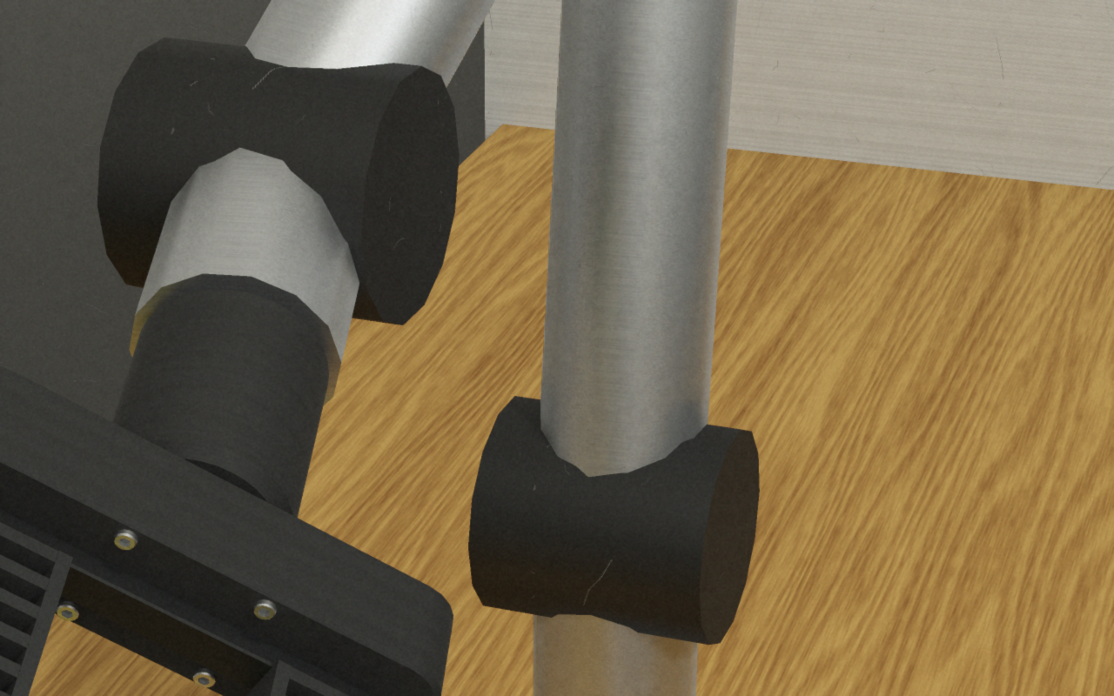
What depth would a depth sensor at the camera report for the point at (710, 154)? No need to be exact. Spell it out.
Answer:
seventy-nine centimetres
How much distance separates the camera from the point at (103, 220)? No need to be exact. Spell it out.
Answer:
sixty-nine centimetres
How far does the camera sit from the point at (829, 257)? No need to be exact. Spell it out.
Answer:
one hundred fifty-four centimetres
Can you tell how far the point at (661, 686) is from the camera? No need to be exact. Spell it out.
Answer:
eighty-four centimetres
